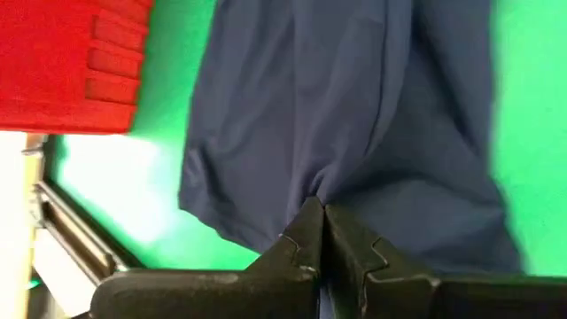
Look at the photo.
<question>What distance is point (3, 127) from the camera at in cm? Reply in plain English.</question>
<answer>Point (3, 127) is at a depth of 26.5 cm.</answer>
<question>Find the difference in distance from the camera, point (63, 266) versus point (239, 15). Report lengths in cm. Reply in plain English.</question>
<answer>Relative to point (239, 15), point (63, 266) is further back by 20.4 cm.</answer>
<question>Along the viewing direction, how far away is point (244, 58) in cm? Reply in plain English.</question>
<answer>Looking through the camera, point (244, 58) is about 26.3 cm away.</answer>
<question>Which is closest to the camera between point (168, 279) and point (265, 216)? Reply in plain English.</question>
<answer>In this photo, of point (168, 279) and point (265, 216), the one closer to the camera is point (168, 279).</answer>
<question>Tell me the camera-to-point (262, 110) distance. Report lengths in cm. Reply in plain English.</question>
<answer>The distance from the camera to point (262, 110) is 25.7 cm.</answer>
